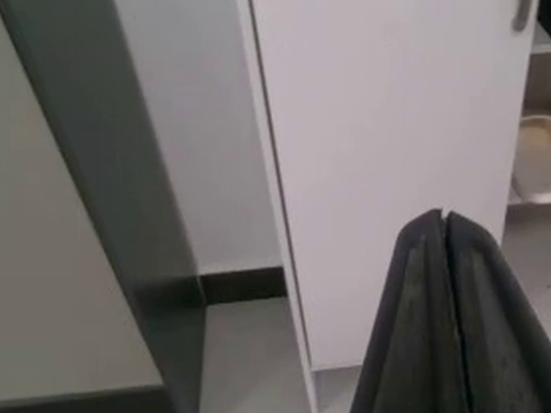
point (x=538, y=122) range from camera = 0.861 m
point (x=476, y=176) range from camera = 0.678 m
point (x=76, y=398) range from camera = 0.909 m
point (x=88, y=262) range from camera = 0.735 m
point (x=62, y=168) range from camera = 0.652 m
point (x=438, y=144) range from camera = 0.646 m
